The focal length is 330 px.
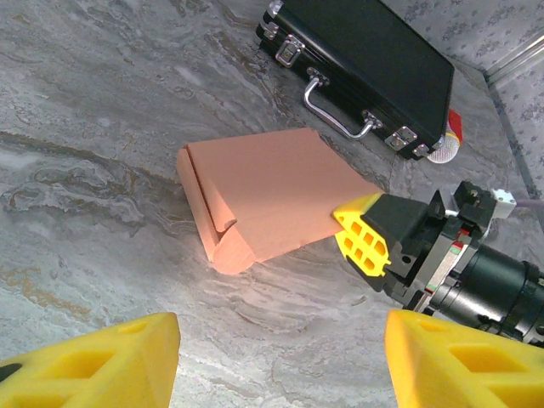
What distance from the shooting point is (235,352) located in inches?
11.59

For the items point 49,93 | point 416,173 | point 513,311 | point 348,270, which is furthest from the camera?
point 416,173

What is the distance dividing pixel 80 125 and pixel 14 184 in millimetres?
76

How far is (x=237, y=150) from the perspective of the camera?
1.020 feet

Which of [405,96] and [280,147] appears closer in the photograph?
[280,147]

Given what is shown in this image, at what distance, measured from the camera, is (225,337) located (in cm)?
29.6

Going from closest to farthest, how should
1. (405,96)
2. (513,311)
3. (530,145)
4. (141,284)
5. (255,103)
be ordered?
1. (513,311)
2. (141,284)
3. (255,103)
4. (405,96)
5. (530,145)

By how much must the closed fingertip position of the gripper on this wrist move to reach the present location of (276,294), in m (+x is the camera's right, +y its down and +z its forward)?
(-0.001, 0.055, 0.240)

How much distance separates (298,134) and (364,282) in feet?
0.609

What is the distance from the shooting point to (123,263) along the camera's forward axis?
28.0cm

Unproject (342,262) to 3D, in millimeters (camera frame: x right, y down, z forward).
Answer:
(76, 66, 384)

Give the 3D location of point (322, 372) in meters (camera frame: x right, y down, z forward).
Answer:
(0.045, 0.164, 0.324)

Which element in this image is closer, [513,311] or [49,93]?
[513,311]

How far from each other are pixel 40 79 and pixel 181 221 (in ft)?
0.601

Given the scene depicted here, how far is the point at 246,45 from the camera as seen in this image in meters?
0.444

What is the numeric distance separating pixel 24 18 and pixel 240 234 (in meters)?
0.306

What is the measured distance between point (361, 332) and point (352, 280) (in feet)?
0.184

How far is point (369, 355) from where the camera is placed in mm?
355

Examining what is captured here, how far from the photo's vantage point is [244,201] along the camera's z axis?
0.261 m

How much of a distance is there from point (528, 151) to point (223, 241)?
796 mm

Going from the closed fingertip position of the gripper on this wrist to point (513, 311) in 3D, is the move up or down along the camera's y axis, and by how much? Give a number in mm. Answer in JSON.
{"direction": "down", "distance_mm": 29}

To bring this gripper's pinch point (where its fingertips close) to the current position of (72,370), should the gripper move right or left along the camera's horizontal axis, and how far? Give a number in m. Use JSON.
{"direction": "left", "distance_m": 0.045}

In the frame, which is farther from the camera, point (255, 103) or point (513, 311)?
point (255, 103)

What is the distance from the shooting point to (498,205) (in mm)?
265

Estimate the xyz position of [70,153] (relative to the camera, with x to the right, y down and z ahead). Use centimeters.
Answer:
(-18.2, -4.5, 29.2)

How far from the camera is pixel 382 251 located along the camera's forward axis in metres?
0.234

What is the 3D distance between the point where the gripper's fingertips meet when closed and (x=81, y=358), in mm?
49
